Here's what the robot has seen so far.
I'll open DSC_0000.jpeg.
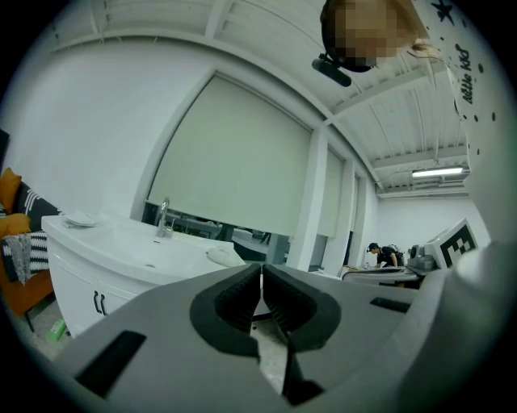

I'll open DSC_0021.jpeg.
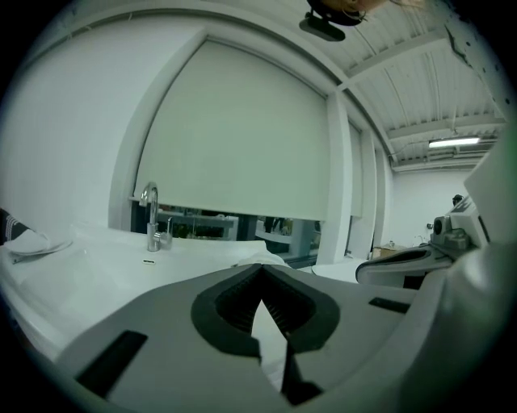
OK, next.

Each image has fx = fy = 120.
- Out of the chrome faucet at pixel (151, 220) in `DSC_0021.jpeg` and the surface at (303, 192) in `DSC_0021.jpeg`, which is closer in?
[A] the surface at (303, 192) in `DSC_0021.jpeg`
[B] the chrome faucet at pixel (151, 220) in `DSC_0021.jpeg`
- [B]
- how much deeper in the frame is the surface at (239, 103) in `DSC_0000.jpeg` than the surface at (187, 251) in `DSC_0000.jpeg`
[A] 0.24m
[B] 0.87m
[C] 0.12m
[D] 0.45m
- [D]
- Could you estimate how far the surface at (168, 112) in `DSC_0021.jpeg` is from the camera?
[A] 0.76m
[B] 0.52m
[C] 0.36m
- [B]
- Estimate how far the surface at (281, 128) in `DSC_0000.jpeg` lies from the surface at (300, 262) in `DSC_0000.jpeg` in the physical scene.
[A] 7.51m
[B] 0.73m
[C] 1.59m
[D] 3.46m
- [C]
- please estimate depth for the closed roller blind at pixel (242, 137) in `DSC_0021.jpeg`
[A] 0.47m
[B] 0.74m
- [B]
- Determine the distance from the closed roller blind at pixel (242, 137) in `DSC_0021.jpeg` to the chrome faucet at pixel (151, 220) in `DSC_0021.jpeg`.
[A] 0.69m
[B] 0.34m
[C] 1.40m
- [A]
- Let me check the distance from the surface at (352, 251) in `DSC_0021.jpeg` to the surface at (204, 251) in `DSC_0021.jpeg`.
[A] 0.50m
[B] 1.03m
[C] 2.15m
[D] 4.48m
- [C]
